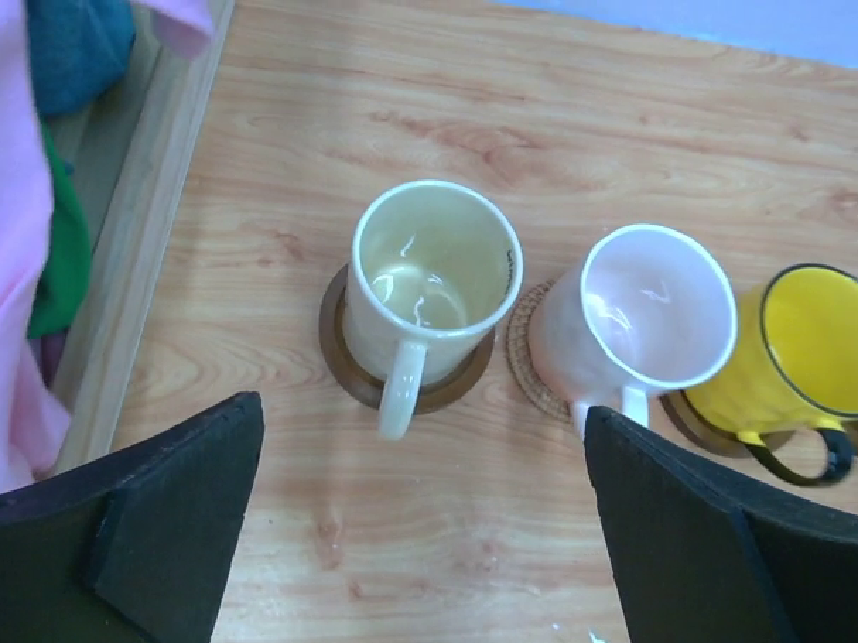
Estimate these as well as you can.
How far from the camera would you say the cream cup seen at <434, 276> is, in mm? Reply in plain English.
=> Roughly 338 mm.
How far should you strafe to line up with the woven coaster seen at <525, 354>, in mm? Reply in plain English.
=> 62 mm to the right, roughly.
In the approach direction, what's the distance between the fingertips and the woven coaster seen at <525, 354>, in mm? Reply in plain English.
=> About 143 mm.
left or right of the gripper, the pink cup seen at <655, 318>? Reply in plain English.
=> Right for the pink cup seen at <655, 318>.
Where's the dark brown coaster seen at <338, 354> relative to the claw, left or right? Reply in plain English.
=> The answer is left.
For alignment with the cream cup seen at <434, 276>, what lateral step should the arm take, in mm? Reply in plain English.
=> It's 3 mm to the right.
Would a 90 mm advance of the TCP along its approach vector fall short of the pink cup seen at <655, 318>? Return a boolean.
=> True
